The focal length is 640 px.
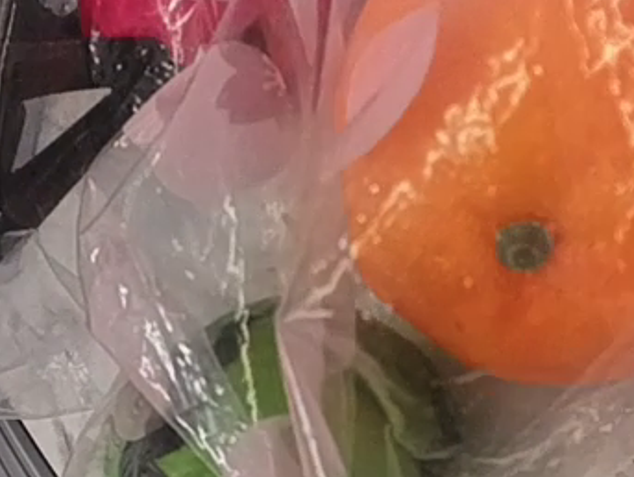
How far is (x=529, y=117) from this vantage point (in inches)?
3.52

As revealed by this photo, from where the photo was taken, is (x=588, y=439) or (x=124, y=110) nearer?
(x=588, y=439)

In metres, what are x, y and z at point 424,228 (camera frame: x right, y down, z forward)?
(0.016, -0.002, 0.096)

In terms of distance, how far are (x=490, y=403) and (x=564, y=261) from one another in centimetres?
4.5

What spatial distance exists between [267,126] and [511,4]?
58 mm

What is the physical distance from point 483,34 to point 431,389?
0.068 metres

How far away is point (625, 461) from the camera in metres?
0.120

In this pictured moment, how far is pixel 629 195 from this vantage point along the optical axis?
0.086 m

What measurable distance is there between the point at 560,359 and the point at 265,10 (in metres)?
0.092

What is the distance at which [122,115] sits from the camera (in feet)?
0.469

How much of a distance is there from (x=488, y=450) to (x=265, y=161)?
0.077m

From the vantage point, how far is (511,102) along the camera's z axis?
0.090 m

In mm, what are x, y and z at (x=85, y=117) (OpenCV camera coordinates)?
(-55, -30, 146)

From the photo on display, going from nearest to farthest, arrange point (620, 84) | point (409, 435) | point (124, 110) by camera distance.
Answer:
1. point (620, 84)
2. point (409, 435)
3. point (124, 110)

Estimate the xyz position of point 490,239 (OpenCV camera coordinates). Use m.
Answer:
(0.026, 0.000, 0.093)

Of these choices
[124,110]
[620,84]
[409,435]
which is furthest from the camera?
[124,110]

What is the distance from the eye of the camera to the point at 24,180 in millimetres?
152

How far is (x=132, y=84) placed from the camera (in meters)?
0.141

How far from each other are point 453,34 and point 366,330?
0.183ft

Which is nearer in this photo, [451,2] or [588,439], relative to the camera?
[451,2]

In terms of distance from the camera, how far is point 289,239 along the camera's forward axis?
127mm

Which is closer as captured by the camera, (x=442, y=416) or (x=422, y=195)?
(x=422, y=195)

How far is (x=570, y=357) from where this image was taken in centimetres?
9.4
